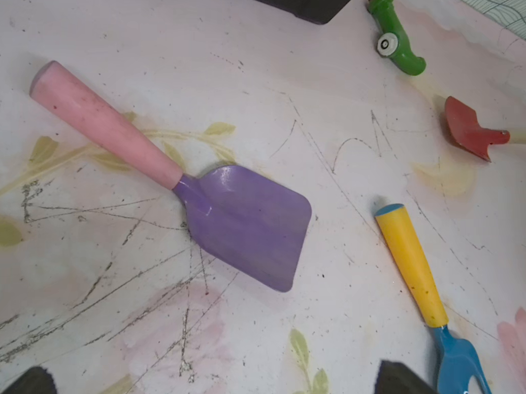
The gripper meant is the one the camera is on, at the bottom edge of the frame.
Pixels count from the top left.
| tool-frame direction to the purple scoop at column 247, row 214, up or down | Down. |
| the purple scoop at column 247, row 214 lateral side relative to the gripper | Right. |
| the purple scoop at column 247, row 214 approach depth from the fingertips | 15 cm. |
